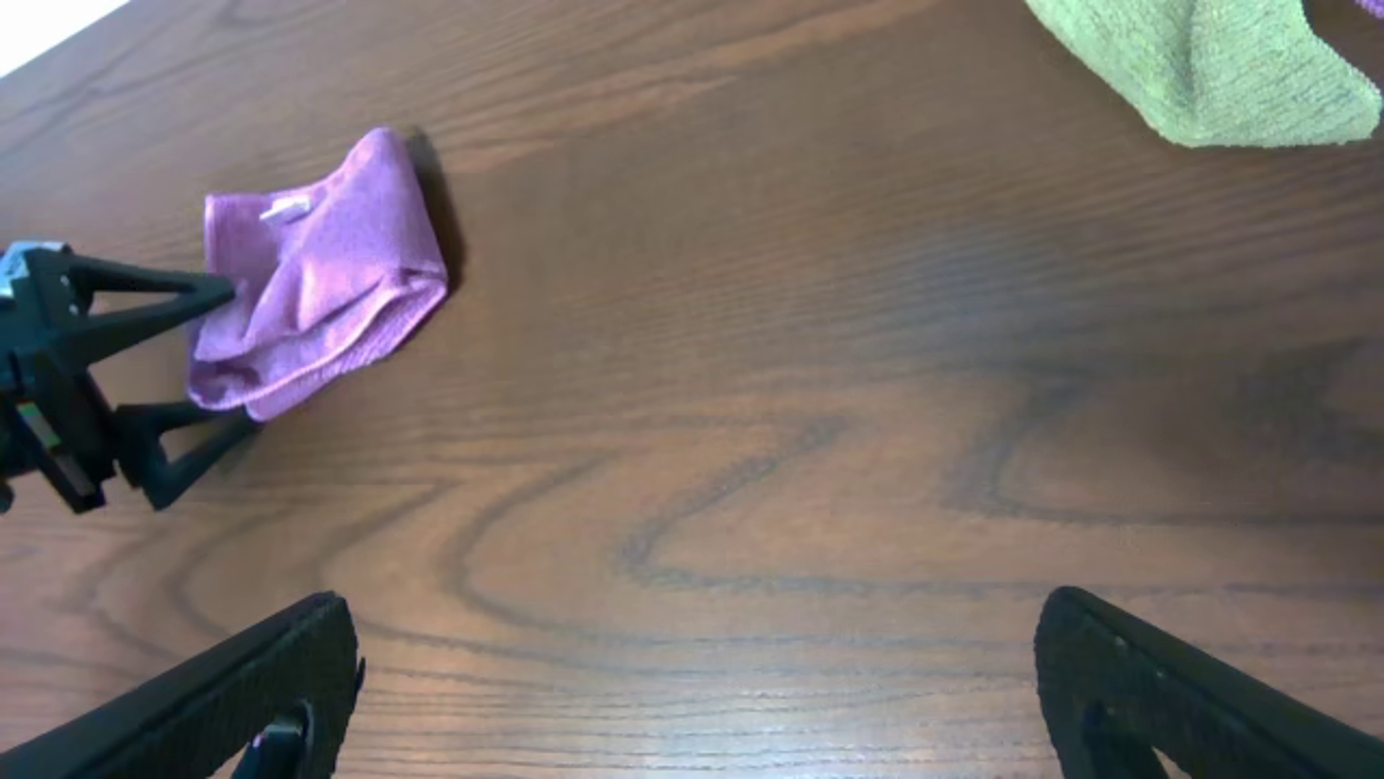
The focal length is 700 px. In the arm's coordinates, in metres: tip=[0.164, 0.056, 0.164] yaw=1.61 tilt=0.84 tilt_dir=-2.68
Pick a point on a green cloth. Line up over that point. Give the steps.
Green cloth: pixel (1233, 78)
Where the gripper would land: (892, 627)
Gap right in the image ≈ 0.128 m
Gap up in the image ≈ 0.171 m
Image right, in the arm's axes = (cos(yaw), sin(yaw)) = (cos(1.61), sin(1.61)) = (-0.039, 0.999)
Image up, in the arm's axes = (-sin(yaw), cos(yaw)) = (-0.999, -0.039)
Move = gap right × image right + gap up × image up = 0.128 × (-0.039, 0.999) + 0.171 × (-0.999, -0.039) = (-0.176, 0.121) m
New position = tip + move = (0.164, 0.056) + (-0.176, 0.121) = (-0.012, 0.177) m
Length of the move = √((-0.176)² + 0.121²) = 0.214 m
Lined up to begin with (within 0.02 m)? 0.214 ≥ 0.02, so no
